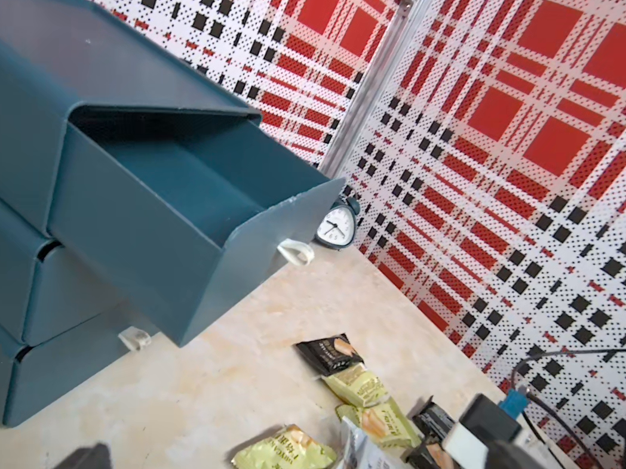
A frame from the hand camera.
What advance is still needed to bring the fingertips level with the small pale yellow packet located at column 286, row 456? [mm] 159 mm in the pointing direction.
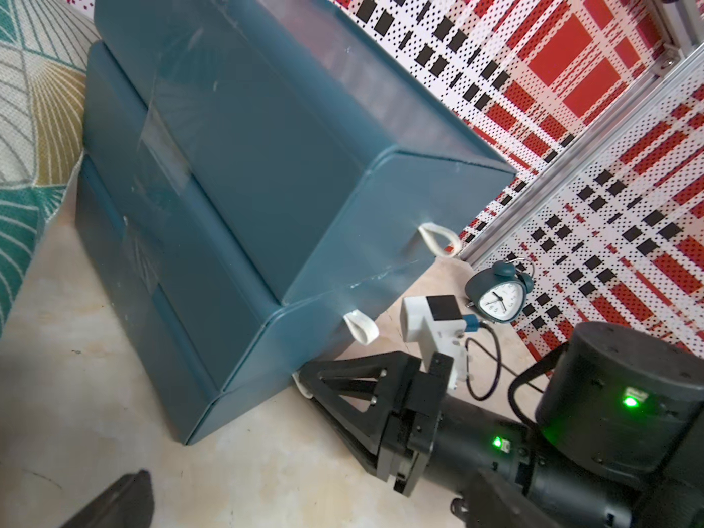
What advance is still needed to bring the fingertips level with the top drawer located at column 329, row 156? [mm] 54 mm in the pointing direction.
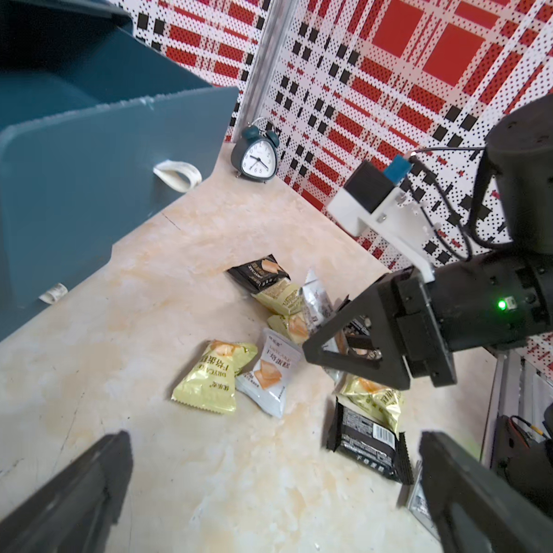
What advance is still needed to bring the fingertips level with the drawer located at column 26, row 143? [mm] 33 mm in the pointing direction.
